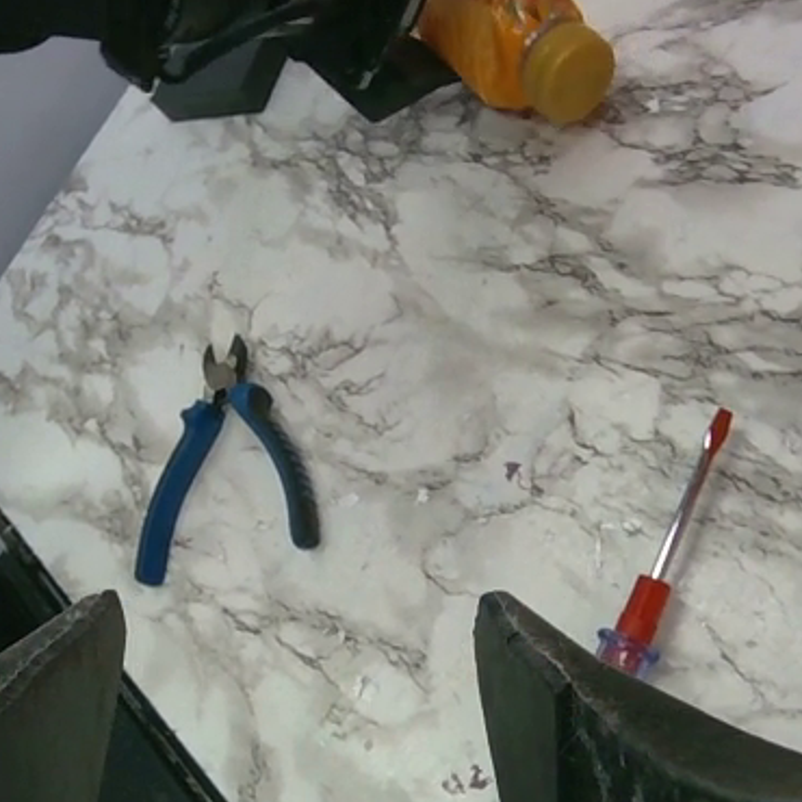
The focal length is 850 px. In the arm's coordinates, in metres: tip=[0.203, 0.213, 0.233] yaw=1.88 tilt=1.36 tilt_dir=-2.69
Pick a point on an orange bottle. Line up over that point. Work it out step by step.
Orange bottle: pixel (512, 35)
Spot straight below the gripper: (635, 763)
Error right in the picture ≈ 0.015 m, after correcting for the viewing angle (in raw pixels, the point is left of the landing spot)
Error up in the picture ≈ 0.315 m
Picture right, in the arm's axes = (cos(yaw), sin(yaw)) = (cos(1.88), sin(1.88)) = (-0.304, 0.953)
Picture up, in the arm's axes = (-sin(yaw), cos(yaw)) = (-0.953, -0.304)
Move = error right · picture right + error up · picture up = 0.015 · (-0.304, 0.953) + 0.315 · (-0.953, -0.304) = (-0.305, -0.081) m
New position = tip + move = (0.203, 0.213) + (-0.305, -0.081) = (-0.102, 0.132) m
Length of the move = √((-0.305)² + (-0.081)²) = 0.316 m
Lined up already (within 0.02 m)? 0.316 ≥ 0.02, so no
